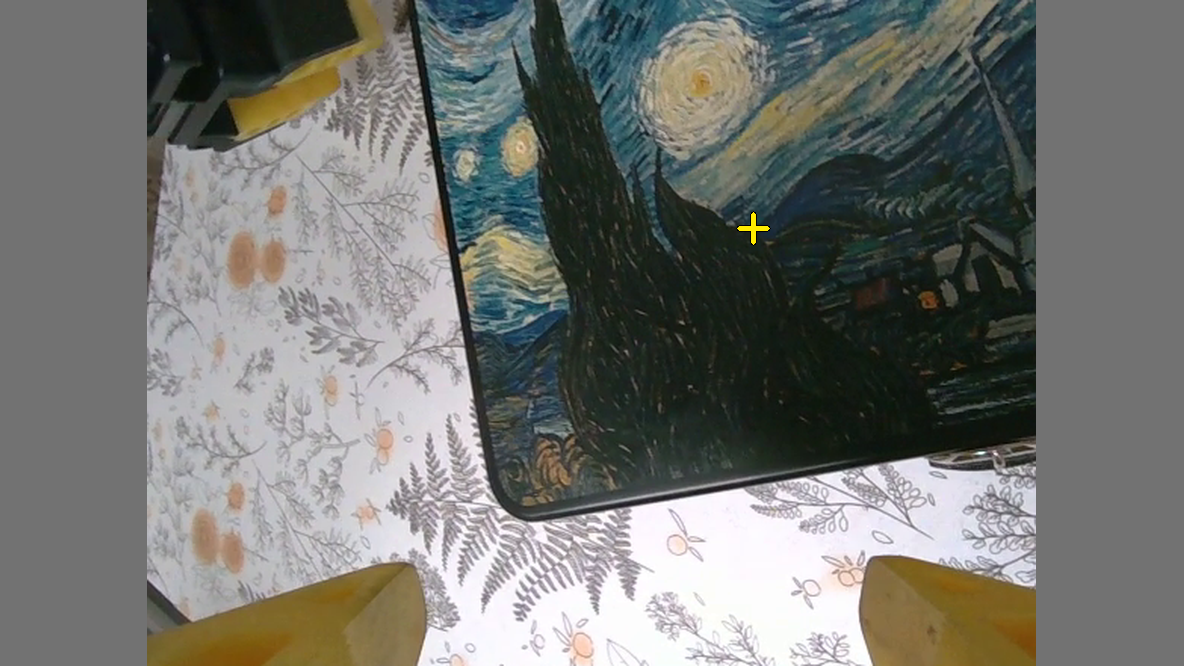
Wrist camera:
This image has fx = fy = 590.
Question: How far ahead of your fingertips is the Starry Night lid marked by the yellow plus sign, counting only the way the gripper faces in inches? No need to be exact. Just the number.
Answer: 2

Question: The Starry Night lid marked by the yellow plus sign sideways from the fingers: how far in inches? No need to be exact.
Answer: right 1

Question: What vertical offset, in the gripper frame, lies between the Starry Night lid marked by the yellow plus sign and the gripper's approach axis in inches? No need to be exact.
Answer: up 2

